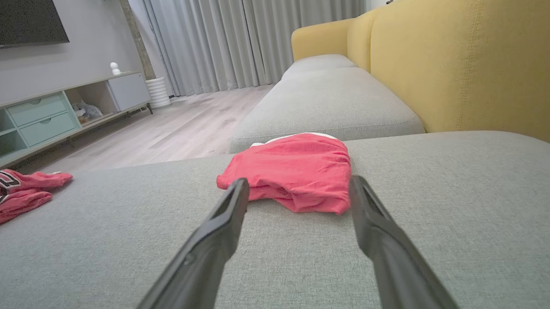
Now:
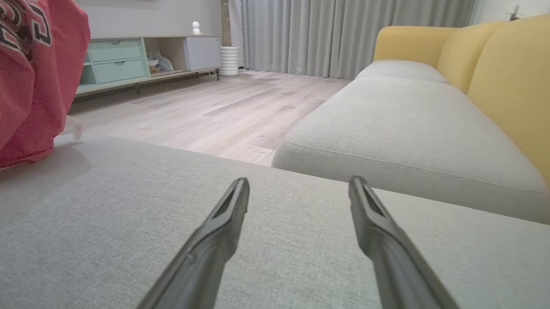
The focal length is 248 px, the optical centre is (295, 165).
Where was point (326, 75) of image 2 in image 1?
[257, 84]
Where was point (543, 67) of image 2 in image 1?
[402, 38]
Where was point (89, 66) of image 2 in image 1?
[15, 132]
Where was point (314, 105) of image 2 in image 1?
[252, 112]
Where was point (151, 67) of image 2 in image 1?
[80, 118]
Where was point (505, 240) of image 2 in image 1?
[370, 144]
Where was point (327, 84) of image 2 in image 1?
[259, 91]
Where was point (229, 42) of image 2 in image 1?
[152, 75]
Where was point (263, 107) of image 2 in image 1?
[206, 126]
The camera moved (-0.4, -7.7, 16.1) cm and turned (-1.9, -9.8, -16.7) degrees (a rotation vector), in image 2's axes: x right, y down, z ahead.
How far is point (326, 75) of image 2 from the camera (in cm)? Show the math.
Match in image 1: (257, 84)
Lens distortion: small
Corrected for the turn = (257, 84) rotated by (1.9, 9.8, 16.7) degrees = (325, 74)
Shift in x = 325 − 326 = -1 px, too small to triangulate
Estimated depth ≈ 355.2 cm
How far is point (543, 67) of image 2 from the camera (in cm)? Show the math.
Match in image 1: (402, 38)
Lens distortion: too large to triangulate
Estimated depth ≈ 61.2 cm
